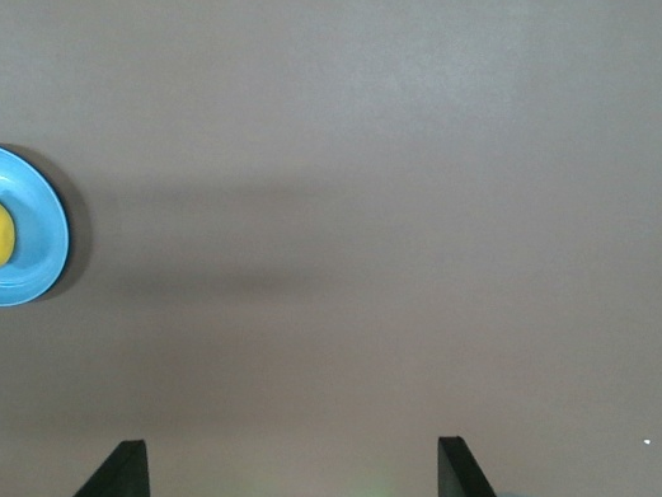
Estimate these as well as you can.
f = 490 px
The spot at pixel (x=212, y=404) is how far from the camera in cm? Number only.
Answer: 66
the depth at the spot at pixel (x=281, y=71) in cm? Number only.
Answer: 55
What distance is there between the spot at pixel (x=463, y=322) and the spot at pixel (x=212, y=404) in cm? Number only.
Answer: 35
